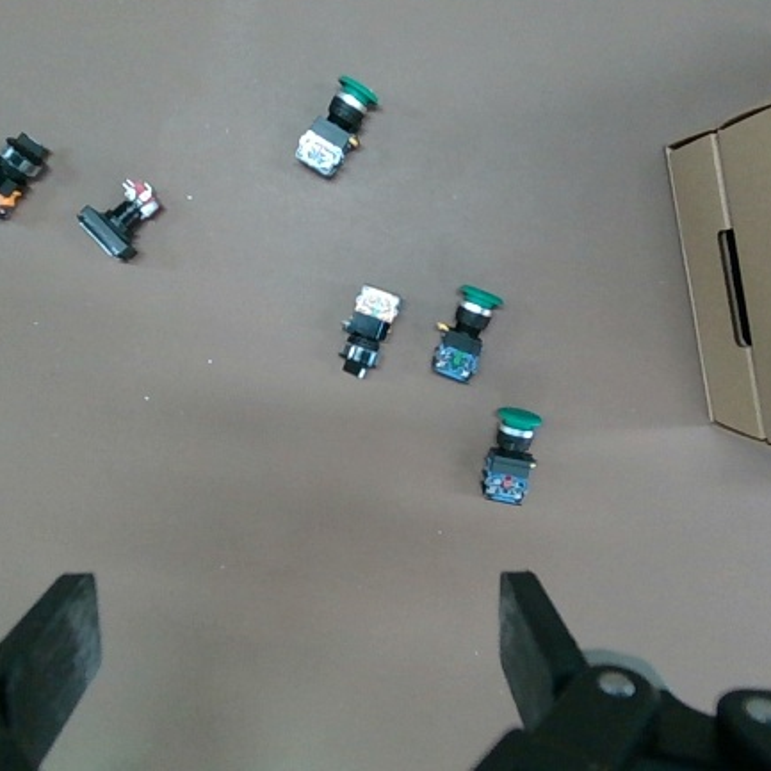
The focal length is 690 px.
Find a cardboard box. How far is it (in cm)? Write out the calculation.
Location: (709, 250)
Opposite edges: (692, 140), (740, 431)
Size in pixels = sqrt((740 - 692)^2 + (431 - 140)^2) = 295 px
Actual size ≈ 23.1 cm
Distance = focal length * actual size / size in pixels = 690 * 23.1 / 295 = 54.0 cm
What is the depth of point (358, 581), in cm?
62.2
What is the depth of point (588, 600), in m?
0.61
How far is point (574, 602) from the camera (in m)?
0.61
